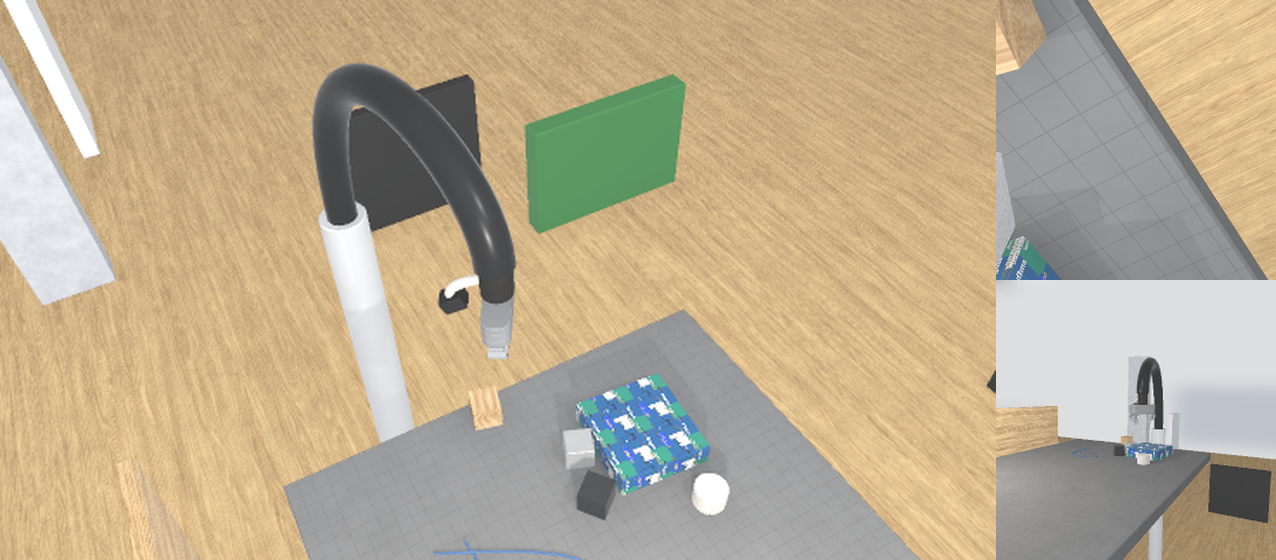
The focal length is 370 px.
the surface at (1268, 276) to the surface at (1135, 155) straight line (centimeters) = 154.5
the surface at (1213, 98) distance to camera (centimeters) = 112.9
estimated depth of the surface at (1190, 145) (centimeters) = 121.9
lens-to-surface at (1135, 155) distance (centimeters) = 19.7
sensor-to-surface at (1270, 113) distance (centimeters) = 115.0
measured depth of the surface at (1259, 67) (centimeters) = 107.1
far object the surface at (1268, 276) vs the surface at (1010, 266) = surface at (1268, 276)
